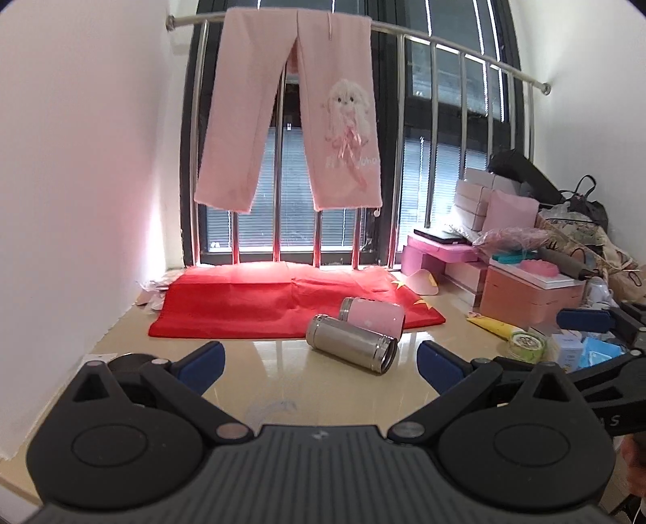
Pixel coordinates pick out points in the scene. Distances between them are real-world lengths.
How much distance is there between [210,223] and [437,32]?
1208mm

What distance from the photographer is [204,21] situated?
66.0 cm

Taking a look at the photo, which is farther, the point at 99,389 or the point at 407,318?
the point at 407,318

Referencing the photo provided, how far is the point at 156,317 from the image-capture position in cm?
60.6

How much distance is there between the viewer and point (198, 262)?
2.989 feet

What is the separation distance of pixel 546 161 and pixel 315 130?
3.435 ft

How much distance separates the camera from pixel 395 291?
0.811m

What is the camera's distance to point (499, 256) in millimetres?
628

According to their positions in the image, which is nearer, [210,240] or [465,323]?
[465,323]

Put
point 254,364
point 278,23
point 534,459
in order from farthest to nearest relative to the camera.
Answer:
1. point 278,23
2. point 254,364
3. point 534,459

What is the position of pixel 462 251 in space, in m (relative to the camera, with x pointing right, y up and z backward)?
(0.389, 0.044, -0.774)

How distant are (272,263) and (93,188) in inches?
22.24

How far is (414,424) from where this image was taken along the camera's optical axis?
0.062 metres

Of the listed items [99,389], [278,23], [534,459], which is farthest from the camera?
[278,23]

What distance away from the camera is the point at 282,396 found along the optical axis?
401 mm

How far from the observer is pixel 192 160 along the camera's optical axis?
804 millimetres

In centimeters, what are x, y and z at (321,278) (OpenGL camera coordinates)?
(-0.2, -2.9, -80.4)

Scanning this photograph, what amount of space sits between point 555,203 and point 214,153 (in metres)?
1.077

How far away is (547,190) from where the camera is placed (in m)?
0.763

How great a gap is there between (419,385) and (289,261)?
2.181 ft

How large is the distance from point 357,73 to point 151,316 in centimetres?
86.3

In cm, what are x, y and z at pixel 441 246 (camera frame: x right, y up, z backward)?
(33.7, 6.0, -80.7)

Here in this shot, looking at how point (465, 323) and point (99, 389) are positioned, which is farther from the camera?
point (465, 323)
